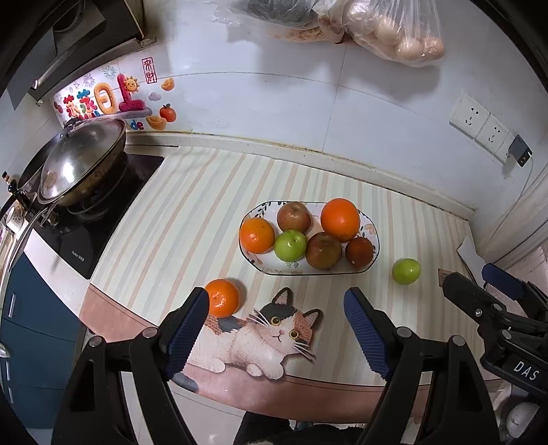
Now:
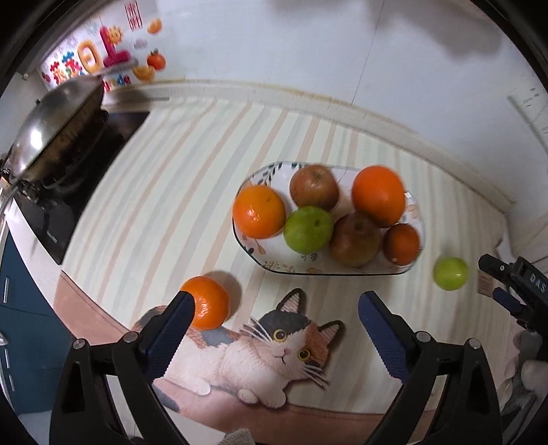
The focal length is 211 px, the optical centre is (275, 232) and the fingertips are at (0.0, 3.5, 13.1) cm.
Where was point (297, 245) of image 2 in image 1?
[283, 256]
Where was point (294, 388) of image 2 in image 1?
[289, 361]
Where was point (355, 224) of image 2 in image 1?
[321, 239]
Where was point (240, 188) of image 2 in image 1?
[243, 220]
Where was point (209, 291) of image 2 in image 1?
[225, 288]
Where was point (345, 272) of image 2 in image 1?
[318, 272]
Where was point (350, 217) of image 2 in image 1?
[318, 235]
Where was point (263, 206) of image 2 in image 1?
[260, 231]
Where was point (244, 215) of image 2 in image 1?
[247, 238]
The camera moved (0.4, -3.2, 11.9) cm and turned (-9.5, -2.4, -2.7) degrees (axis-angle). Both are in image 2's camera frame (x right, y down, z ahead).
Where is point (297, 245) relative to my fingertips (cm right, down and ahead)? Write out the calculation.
Same point in image 1: (283, 256)
Lens distortion: small
With the camera's turn undone = (283, 256) rotated by (9.5, 2.4, 2.7) degrees = (292, 221)
Shift in y = 221 - 245 = -24 px
Pixels from centre = 221 - 232 = -11 px
Depth = (focal length * move down - pixels from centre * move ahead) / shift = (211 * (-3.2) - (-11) * 11.9) / (-24) = (-675.2 - (-130.9)) / (-24) = -544.3 / (-24) = 22.7 cm
Right of the camera = (x - centre x) * depth / focal length = (297 - 275) * 22.7 / 211 = 2.4 cm
Down from the camera = (y - centre y) * depth / focal length = (245 - 232) * 22.7 / 211 = 1.4 cm
Offset = (right, down, depth) - fingertips = (2.4, 1.4, 22.7) - (0.0, 3.5, 13.1) = (2.4, -2.1, 9.6) cm
Between the fingers? no
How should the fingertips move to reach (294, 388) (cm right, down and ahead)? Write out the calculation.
Same point in image 1: (289, 361)
Lens distortion: too large to triangulate
Estimated depth ≈ 20.7 cm
Right of the camera ≈ 2.3 cm
Down from the camera ≈ 19.3 cm
Offset = (right, down, depth) - fingertips = (2.3, 19.3, 20.7) - (0.0, 3.5, 13.1) = (2.3, 15.8, 7.6) cm
Between the fingers? no
